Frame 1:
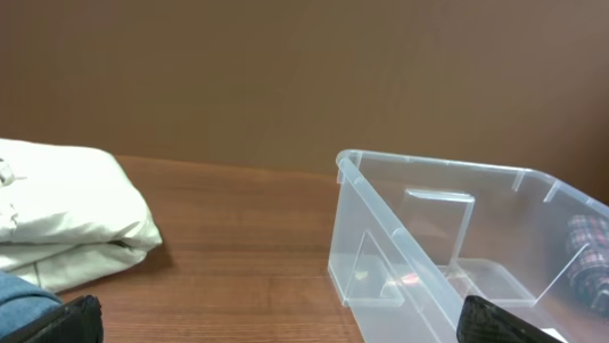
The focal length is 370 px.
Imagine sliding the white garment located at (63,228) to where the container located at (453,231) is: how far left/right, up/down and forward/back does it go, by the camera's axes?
15.4 inches right, then 0.8 inches down, then 5.0 inches forward.

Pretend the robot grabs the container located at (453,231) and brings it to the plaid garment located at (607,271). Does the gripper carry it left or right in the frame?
Right.

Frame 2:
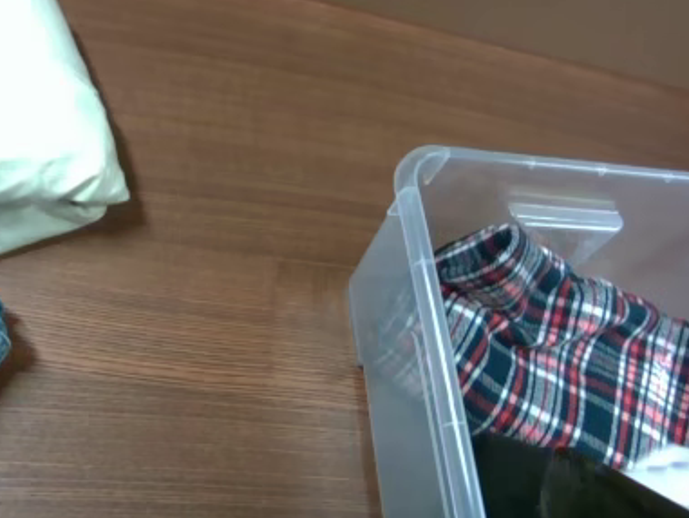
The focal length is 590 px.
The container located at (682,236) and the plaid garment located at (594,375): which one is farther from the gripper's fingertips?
The container.

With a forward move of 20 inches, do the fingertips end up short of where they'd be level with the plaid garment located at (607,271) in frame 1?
No.

